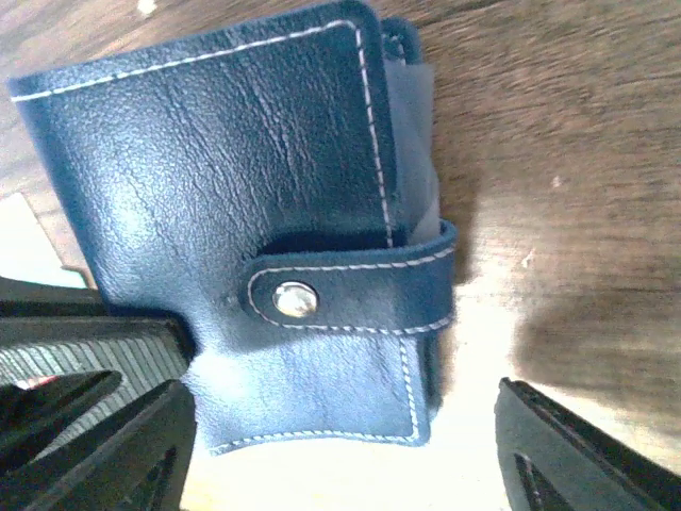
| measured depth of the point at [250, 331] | 9.8 cm. |
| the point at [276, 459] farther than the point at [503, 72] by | 9.1 cm. |
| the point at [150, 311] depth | 10.0 cm. |
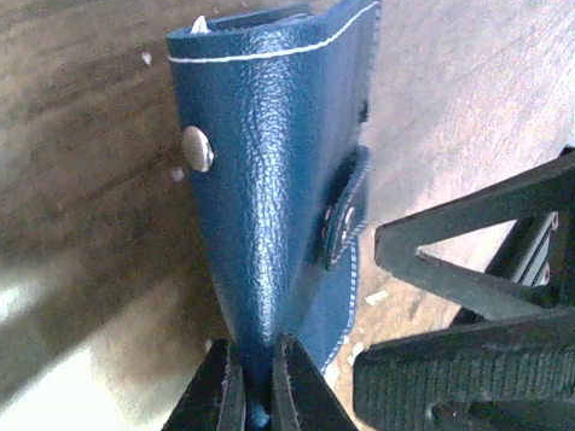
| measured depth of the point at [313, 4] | 13.6 cm. |
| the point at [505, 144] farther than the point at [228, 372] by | 22.3 cm. |
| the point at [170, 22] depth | 10.1 cm. |
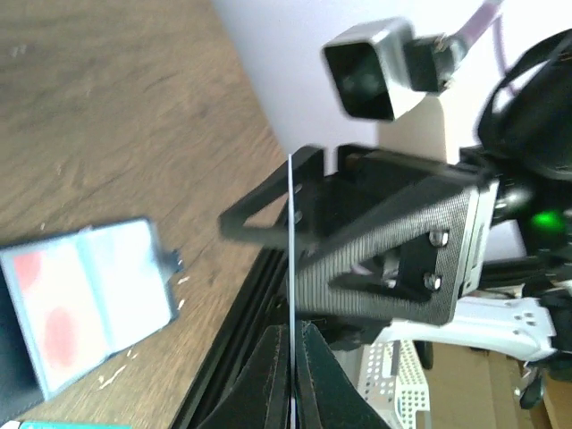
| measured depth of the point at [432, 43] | 14.8 cm. |
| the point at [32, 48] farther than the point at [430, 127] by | 10.2 cm. |
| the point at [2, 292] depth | 21.6 cm. |
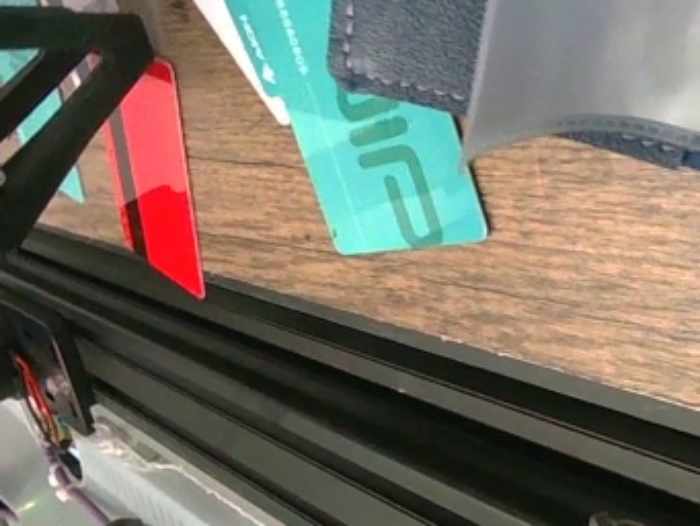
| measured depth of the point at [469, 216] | 17.2 cm. |
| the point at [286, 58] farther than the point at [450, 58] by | 7.5 cm. |
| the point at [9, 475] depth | 71.3 cm. |
